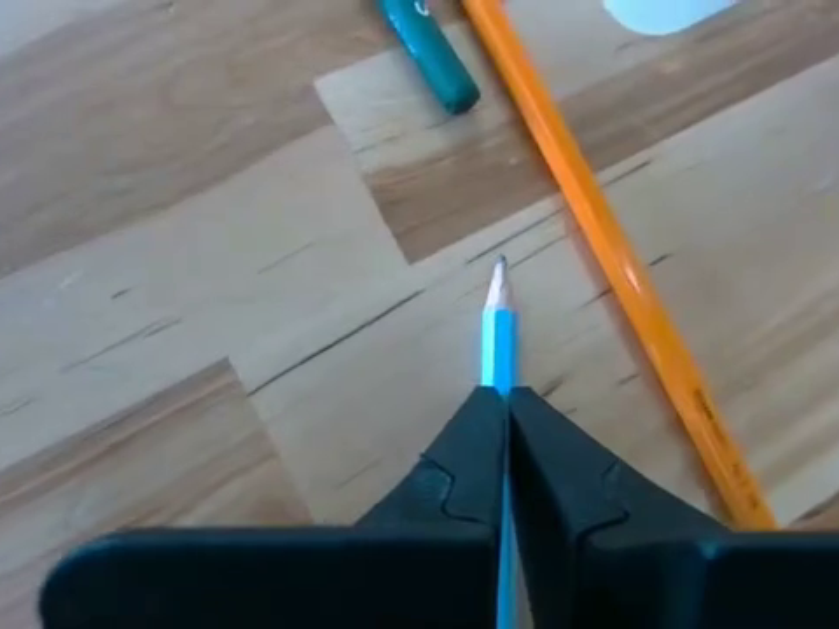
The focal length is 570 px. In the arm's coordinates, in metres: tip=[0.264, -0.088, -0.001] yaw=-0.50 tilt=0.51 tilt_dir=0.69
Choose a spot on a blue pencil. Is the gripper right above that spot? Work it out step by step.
Blue pencil: at (495, 336)
Spot straight below the gripper: (498, 416)
Gap right in the image ≈ -0.001 m
Gap up in the image ≈ 0.017 m
Image right, in the arm's axes = (cos(yaw), sin(yaw)) = (cos(-0.50), sin(-0.50)) = (0.878, -0.479)
Image up, in the arm's axes = (-sin(yaw), cos(yaw)) = (0.479, 0.878)
Move = gap right × image right + gap up × image up = -0.001 × (0.878, -0.479) + 0.017 × (0.479, 0.878) = (0.007, 0.015) m
Target = tip + move = (0.264, -0.088) + (0.007, 0.015) = (0.271, -0.073) m
Distance to move = √(0.007² + 0.015²) = 0.017 m
Lined up (within 0.02 m)? 0.017 < 0.02, so yes
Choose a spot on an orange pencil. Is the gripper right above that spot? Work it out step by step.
Orange pencil: at (610, 262)
Spot straight below the gripper: (498, 416)
Gap right in the image ≈ 0.023 m
Gap up in the image ≈ 0.032 m
Image right, in the arm's axes = (cos(yaw), sin(yaw)) = (cos(-0.50), sin(-0.50)) = (0.878, -0.479)
Image up, in the arm's axes = (-sin(yaw), cos(yaw)) = (0.479, 0.878)
Move = gap right × image right + gap up × image up = 0.023 × (0.878, -0.479) + 0.032 × (0.479, 0.878) = (0.036, 0.017) m
Target = tip + move = (0.264, -0.088) + (0.036, 0.017) = (0.300, -0.071) m
Distance to move = √(0.036² + 0.017²) = 0.040 m
Lined up (within 0.02 m)? 0.040 ≥ 0.02, so no
